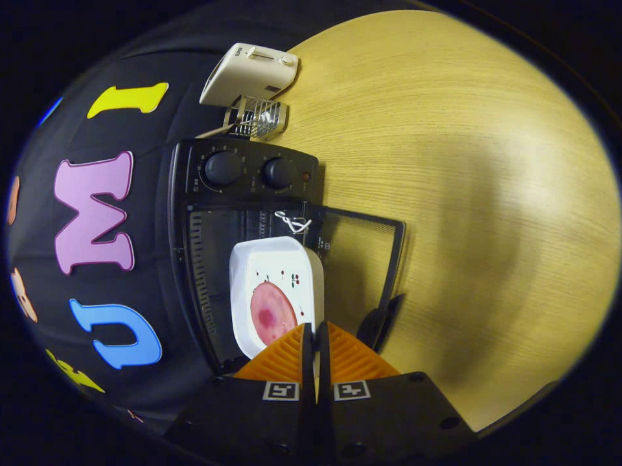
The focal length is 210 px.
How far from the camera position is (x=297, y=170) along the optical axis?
0.236 m

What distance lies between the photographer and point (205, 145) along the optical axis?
16.6cm

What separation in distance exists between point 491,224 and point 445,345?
150mm

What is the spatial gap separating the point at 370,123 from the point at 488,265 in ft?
0.689

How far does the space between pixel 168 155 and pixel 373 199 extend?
1.872ft

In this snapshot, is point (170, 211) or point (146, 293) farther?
point (146, 293)

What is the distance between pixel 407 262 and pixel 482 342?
13.4cm

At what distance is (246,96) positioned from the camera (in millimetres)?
304

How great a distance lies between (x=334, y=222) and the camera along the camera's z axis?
10.39 inches

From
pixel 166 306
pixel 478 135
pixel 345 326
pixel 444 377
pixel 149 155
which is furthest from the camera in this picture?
pixel 166 306

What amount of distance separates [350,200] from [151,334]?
28.86 inches

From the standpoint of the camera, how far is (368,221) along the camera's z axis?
226 mm

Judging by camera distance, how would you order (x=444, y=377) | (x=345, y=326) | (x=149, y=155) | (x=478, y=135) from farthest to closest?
(x=149, y=155), (x=345, y=326), (x=444, y=377), (x=478, y=135)

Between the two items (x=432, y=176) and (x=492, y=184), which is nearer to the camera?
(x=492, y=184)

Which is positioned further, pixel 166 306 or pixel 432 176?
pixel 166 306

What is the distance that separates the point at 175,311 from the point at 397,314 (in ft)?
2.090

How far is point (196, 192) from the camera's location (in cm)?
17.0

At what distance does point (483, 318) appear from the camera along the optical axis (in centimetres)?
13.3

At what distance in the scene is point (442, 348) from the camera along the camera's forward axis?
6.40 inches

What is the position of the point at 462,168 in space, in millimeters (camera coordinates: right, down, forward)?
(134, -68, 145)

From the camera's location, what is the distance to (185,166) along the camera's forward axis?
15.8cm

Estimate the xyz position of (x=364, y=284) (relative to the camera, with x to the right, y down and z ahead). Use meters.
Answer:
(0.063, 0.070, 0.239)

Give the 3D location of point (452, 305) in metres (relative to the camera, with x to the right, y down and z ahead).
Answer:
(0.136, 0.079, 0.160)
